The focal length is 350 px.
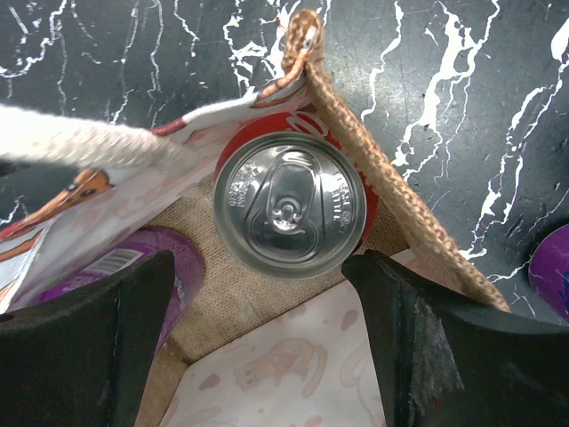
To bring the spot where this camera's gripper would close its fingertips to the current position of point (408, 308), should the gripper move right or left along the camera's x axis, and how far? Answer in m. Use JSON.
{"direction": "right", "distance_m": 0.042}

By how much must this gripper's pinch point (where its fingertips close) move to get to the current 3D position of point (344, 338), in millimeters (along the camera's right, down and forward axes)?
(43, 55, 56)

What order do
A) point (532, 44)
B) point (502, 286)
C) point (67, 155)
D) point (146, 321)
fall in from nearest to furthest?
point (67, 155)
point (146, 321)
point (532, 44)
point (502, 286)

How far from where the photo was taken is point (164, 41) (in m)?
0.219

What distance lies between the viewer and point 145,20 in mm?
217

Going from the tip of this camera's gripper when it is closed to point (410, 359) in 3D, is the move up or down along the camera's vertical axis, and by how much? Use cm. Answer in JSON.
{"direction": "down", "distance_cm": 2.2}

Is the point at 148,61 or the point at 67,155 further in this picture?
the point at 148,61

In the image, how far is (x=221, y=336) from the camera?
0.894ft

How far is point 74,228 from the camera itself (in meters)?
0.143

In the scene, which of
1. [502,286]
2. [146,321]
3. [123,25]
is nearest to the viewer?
[146,321]

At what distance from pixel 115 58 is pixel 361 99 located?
0.528 feet

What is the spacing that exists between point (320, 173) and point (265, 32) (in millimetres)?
138

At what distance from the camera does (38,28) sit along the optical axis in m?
0.225

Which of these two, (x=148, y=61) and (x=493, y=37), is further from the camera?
(x=148, y=61)

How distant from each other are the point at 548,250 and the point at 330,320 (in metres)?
0.141

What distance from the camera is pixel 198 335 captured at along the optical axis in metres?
0.276

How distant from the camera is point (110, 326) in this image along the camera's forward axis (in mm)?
92

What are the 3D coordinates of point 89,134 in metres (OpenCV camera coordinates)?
(-0.037, -0.016, 0.066)

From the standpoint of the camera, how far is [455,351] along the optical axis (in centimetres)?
7.1

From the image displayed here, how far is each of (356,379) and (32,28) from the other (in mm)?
292

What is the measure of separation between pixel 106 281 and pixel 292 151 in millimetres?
70

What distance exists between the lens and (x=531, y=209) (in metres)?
0.222

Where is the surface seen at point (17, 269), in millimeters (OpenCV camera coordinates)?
(-97, 19, 125)

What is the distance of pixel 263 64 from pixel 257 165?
12.5cm

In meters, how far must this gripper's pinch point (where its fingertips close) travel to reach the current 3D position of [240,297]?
0.124

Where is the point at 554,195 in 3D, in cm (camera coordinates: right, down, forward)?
(17.0, -1.4, 21.8)

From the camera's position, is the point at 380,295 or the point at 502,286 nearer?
the point at 380,295
